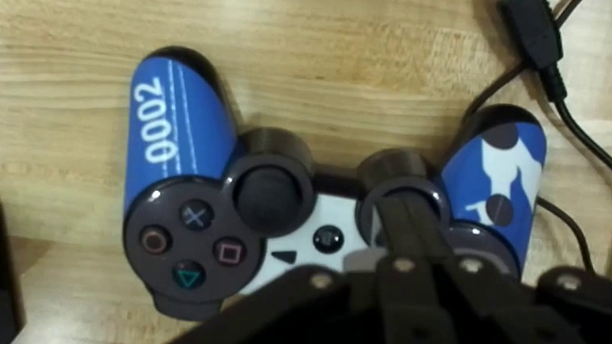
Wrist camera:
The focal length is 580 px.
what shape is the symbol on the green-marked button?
it's a triangle.

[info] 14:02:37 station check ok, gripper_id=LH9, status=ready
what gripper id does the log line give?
the gripper id is LH9.

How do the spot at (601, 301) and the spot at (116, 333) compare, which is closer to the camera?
The spot at (601, 301).

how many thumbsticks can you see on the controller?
there are two thumbsticks.

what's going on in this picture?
a blue, white and black game controller lies upside down on a light wooden surface, with a black gripper reaching over it and some black cables off to the side.

